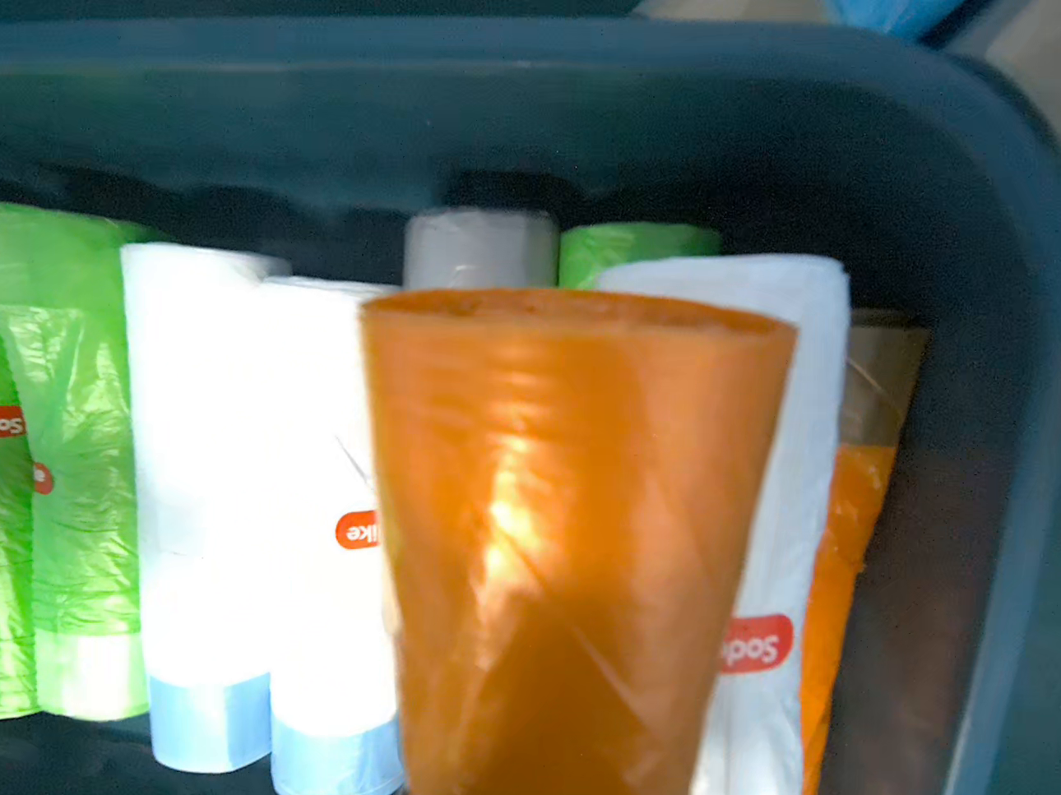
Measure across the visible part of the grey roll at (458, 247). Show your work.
True size ≈ 3.9 cm
Endpoints: (405, 249), (557, 246)
Size in the image = sqrt((557 - 405)^2 + (249 - 246)^2) = 152 px
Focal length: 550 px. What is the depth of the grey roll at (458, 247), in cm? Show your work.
Depth = focal length * true size / size in the image = 550 * 3.9 / 152 = 14.1 cm
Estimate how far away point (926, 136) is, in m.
0.095
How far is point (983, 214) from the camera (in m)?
0.096
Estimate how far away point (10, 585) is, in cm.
17.8
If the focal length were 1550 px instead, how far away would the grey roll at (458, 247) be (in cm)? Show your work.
Depth = focal length * true size / size in the image = 1550 * 3.9 / 152 = 39.8 cm
